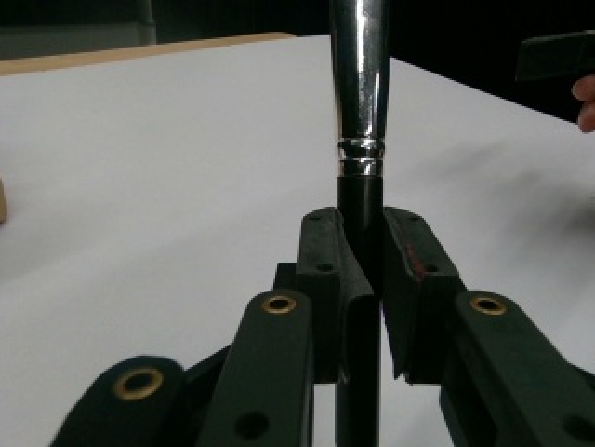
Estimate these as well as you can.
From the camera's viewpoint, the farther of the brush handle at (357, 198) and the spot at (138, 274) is the spot at (138, 274).
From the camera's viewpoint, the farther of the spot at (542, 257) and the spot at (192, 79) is the spot at (192, 79).
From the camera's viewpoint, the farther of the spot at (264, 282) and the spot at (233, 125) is the spot at (233, 125).
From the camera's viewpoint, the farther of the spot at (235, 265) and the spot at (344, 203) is the spot at (235, 265).
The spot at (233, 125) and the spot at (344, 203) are 26 cm apart.
